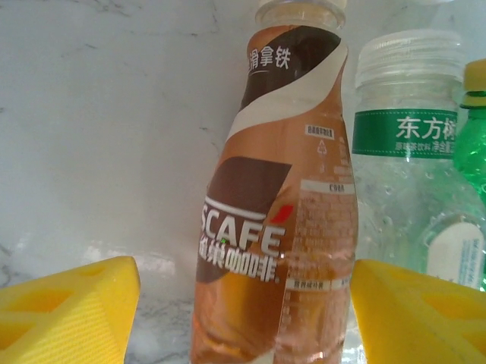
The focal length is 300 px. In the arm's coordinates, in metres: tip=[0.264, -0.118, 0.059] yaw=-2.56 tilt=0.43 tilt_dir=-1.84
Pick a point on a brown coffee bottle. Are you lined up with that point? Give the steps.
Brown coffee bottle: at (281, 227)
Going straight down, the gripper lands at: (244, 273)
Gap right in the picture ≈ 0.010 m
Gap up in the picture ≈ 0.017 m
Picture right, in the arm's axes = (cos(yaw), sin(yaw)) = (cos(-2.56), sin(-2.56)) = (-0.836, -0.549)
Picture up, in the arm's axes = (-sin(yaw), cos(yaw)) = (0.549, -0.836)
Move = gap right · picture right + gap up · picture up = 0.010 · (-0.836, -0.549) + 0.017 · (0.549, -0.836) = (0.001, -0.020) m
New position = tip + move = (0.264, -0.118) + (0.001, -0.020) = (0.265, -0.138) m
Length of the move = √(0.001² + (-0.020)²) = 0.02002 m
Lined up (within 0.02 m)? 0.02002 ≥ 0.02, so no
